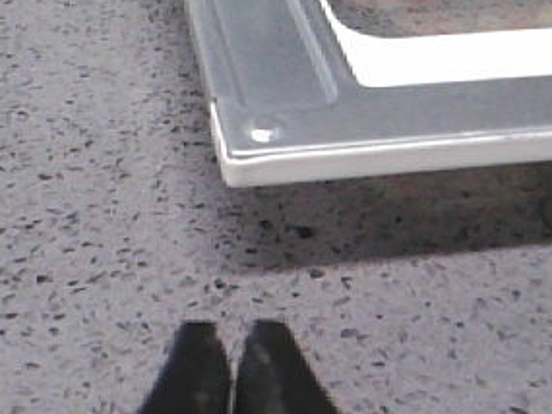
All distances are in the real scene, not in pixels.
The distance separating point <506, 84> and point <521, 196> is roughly 0.038 m.
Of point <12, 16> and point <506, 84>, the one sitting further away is point <12, 16>.
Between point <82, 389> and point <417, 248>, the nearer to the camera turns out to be point <82, 389>.
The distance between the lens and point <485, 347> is 0.187 m.
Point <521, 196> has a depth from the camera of 0.222 m.
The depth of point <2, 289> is 0.196 m.
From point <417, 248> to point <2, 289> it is 0.087 m.
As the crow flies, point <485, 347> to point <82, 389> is 0.076 m.
